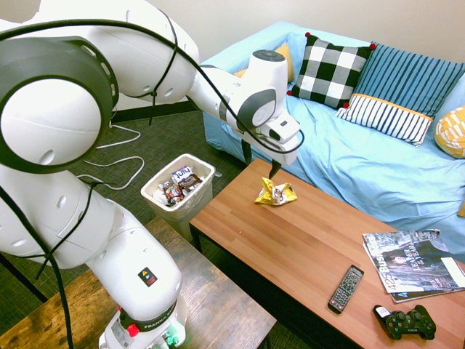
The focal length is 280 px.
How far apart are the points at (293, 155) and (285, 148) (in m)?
0.042
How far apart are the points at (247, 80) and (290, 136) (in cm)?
17.5
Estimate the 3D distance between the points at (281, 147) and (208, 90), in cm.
22.6
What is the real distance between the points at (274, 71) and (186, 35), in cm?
25.9
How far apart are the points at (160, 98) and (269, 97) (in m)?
0.255
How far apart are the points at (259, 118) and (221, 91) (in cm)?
9.0
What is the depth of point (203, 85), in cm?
58.3
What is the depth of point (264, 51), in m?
0.584
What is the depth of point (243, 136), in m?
0.778
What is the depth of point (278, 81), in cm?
58.6
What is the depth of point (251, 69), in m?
0.565
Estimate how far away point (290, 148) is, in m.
0.675
